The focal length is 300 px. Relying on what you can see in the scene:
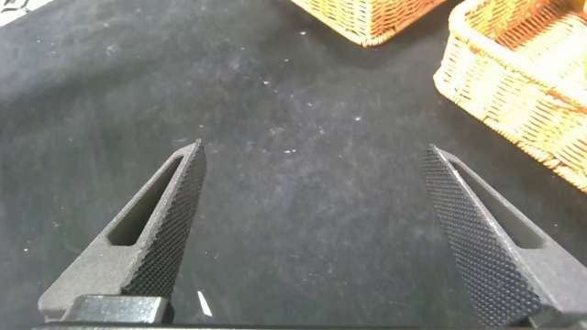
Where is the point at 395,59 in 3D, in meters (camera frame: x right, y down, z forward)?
(0.112, -0.117, 0.319)

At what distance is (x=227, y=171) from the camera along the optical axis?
28.9cm

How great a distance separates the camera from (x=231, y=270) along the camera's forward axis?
240mm

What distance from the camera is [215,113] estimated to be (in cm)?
33.3

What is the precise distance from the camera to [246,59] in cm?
37.0

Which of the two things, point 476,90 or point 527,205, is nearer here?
point 527,205

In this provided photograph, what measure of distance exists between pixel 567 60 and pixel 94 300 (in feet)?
1.263

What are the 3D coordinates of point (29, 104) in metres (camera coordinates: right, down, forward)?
(-0.366, -0.090, 0.412)

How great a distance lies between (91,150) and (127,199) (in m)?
0.096

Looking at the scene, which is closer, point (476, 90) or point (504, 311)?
point (504, 311)

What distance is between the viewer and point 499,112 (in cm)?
24.0

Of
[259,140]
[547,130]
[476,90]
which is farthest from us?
[259,140]

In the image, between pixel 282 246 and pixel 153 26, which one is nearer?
pixel 282 246

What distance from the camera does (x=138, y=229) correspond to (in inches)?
3.67

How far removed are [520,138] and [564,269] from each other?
0.202 m

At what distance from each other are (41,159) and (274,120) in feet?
0.937

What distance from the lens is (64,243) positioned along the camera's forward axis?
0.935 ft

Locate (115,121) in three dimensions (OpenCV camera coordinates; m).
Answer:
(-0.215, -0.057, 0.360)

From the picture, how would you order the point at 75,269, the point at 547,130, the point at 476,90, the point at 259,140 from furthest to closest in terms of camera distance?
the point at 259,140
the point at 476,90
the point at 547,130
the point at 75,269

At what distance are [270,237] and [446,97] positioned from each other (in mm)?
209

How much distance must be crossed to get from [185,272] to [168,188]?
0.561 feet

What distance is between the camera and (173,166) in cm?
11.6

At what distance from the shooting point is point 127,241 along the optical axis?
0.089 meters
